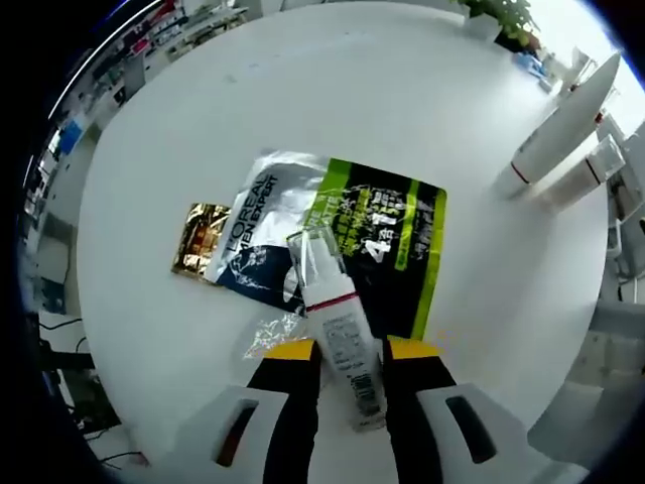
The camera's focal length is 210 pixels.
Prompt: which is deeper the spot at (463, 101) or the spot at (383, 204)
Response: spot at (463, 101)

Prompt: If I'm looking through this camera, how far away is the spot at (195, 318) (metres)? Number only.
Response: 0.128

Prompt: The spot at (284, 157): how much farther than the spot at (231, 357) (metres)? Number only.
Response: 0.042

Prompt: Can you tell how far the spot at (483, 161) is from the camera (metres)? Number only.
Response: 0.167

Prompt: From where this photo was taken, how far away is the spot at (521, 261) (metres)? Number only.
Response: 0.140

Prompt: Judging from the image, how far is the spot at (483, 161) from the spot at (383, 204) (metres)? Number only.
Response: 0.124

